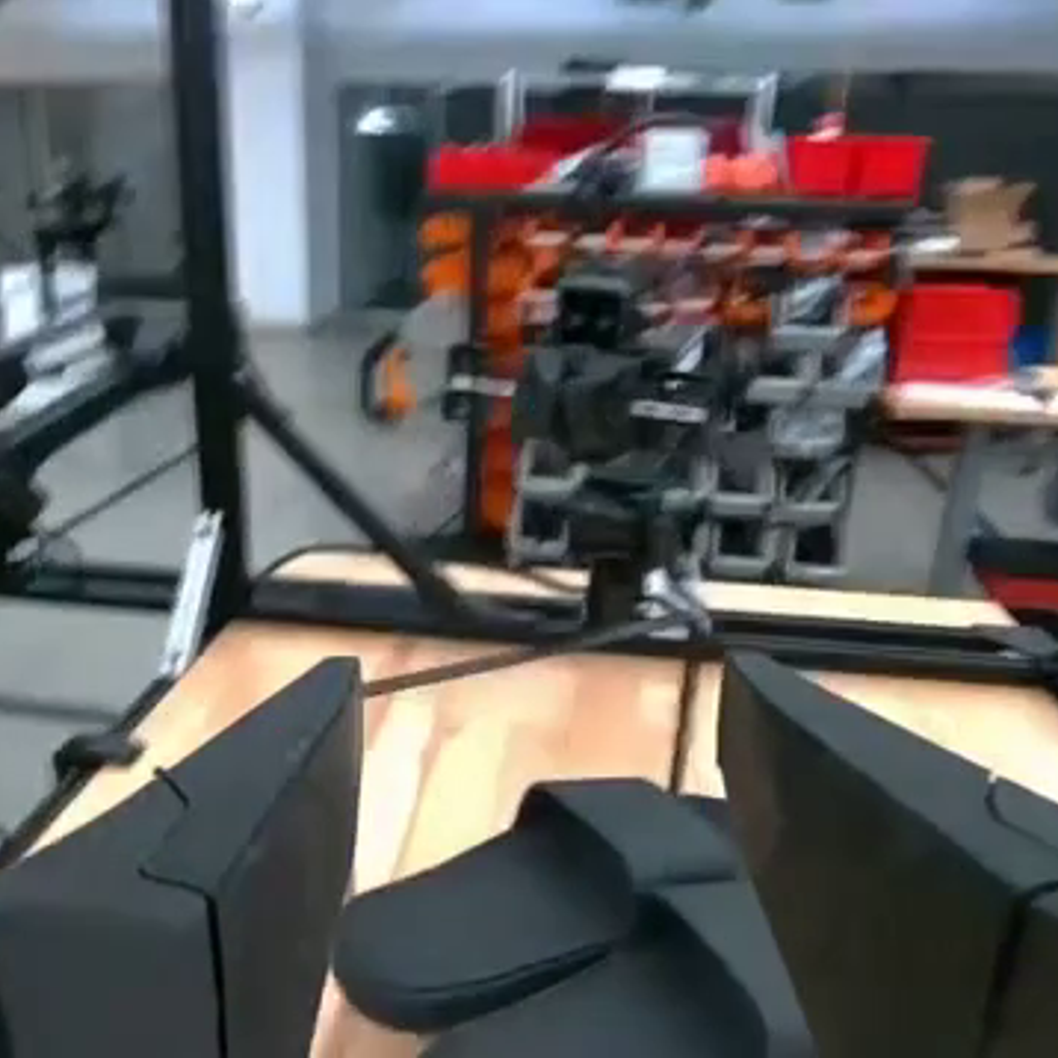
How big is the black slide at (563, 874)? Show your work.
True span ≈ 18.6 cm
Opposite edges: (350, 1001), (683, 804)
Apparent span = √((683 - 350)² + (1001 - 804)²) = 387 px
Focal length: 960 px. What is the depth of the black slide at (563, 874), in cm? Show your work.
Distance from the camera = focal length × true span / apparent span = 960 × 18.6 / 387 = 46.1 cm
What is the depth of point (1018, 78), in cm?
420.4
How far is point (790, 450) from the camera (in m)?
2.263
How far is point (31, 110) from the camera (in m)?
4.419
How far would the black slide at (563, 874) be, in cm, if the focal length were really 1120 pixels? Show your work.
Distance from the camera = focal length × true span / apparent span = 1120 × 18.6 / 387 = 53.8 cm
